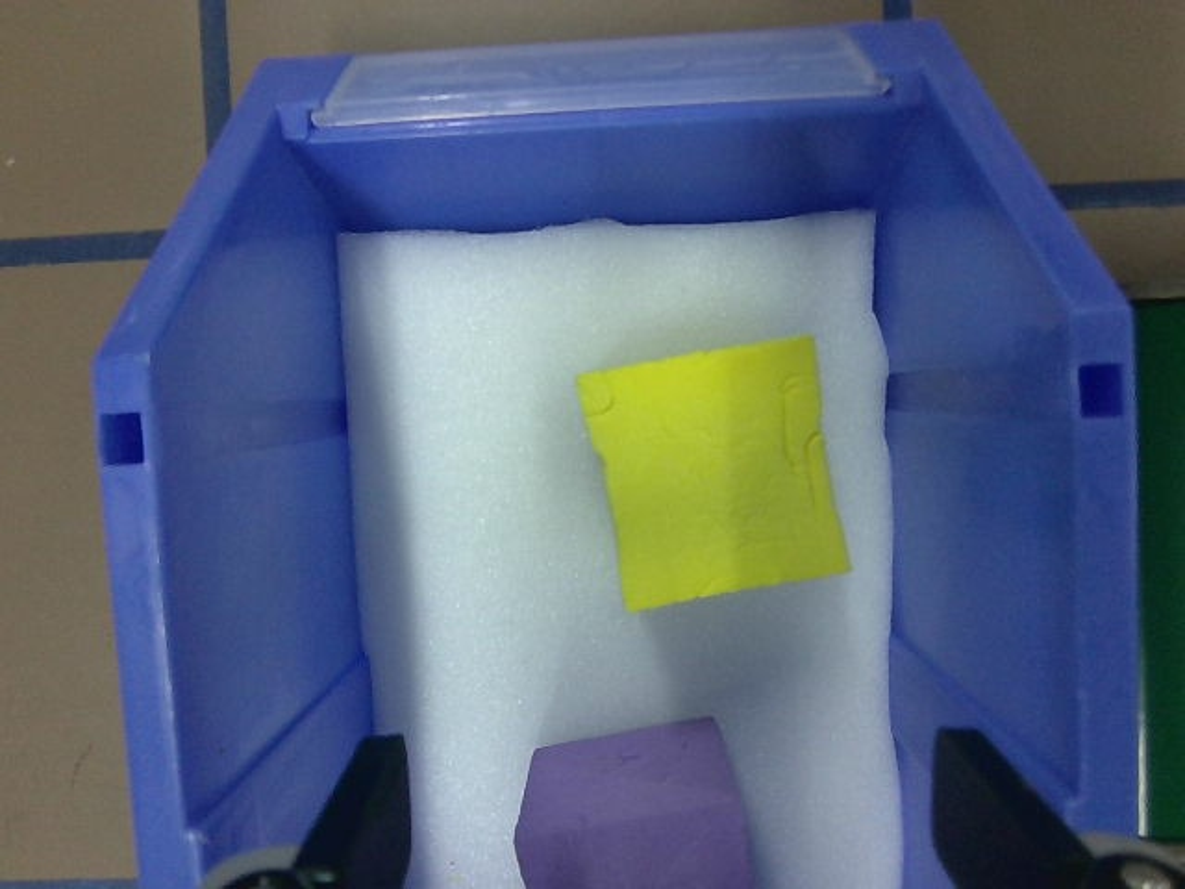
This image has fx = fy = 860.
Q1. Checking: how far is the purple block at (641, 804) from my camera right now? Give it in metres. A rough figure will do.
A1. About 0.23 m from the camera.

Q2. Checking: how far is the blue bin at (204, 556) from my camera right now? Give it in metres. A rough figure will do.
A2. About 0.19 m from the camera.

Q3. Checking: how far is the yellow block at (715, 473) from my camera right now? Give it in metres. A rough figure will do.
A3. About 0.21 m from the camera.

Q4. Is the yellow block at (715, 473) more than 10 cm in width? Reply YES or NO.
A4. NO

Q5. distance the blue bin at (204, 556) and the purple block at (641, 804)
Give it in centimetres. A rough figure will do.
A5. My estimate is 13 cm.

